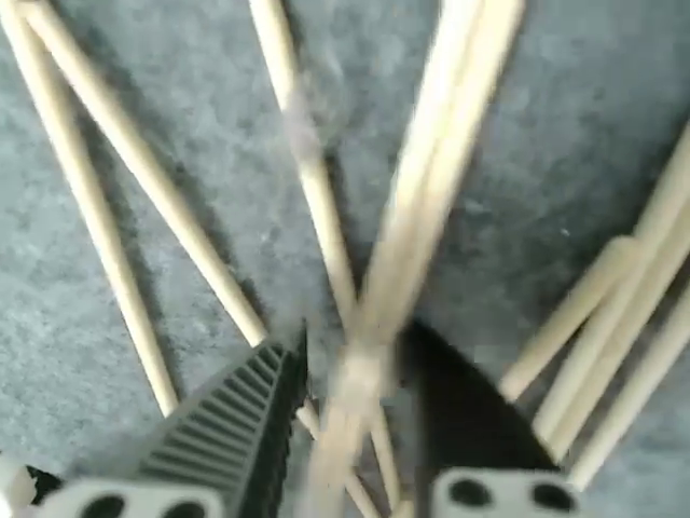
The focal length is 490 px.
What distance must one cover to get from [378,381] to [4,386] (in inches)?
5.21

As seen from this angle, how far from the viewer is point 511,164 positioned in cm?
9.6

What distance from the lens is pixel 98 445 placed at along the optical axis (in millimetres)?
181

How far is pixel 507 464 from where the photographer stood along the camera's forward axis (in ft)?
0.255

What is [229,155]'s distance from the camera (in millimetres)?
104

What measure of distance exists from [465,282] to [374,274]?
0.021m

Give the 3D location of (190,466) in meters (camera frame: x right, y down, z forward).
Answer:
(-0.025, 0.034, 0.080)

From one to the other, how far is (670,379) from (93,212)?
14.5 cm

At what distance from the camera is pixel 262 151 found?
103 mm

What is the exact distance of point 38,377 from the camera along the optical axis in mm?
162

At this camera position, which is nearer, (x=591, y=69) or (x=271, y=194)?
(x=591, y=69)

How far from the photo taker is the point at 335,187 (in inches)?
4.12

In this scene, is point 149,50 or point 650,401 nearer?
point 149,50

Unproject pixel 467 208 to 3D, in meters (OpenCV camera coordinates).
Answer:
(0.026, -0.011, 0.103)

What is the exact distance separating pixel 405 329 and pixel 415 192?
38 mm

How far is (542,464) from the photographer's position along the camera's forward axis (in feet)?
0.256

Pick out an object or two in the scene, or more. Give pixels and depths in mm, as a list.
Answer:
- chopsticks [314, 194]: 103 mm

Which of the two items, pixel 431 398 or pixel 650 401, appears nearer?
pixel 431 398
